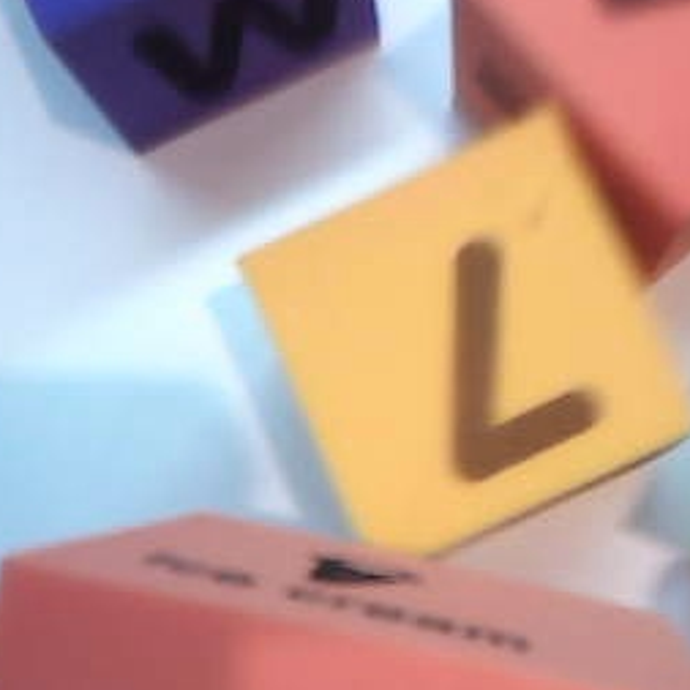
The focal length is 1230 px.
gripper aperture needed for the yellow block, in millimeters? Roughly is fine. Answer in JSON. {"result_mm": 50}
From this vantage point, how far off is the yellow block, in millimeters? Roughly is fine. Answer in JSON. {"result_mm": 171}
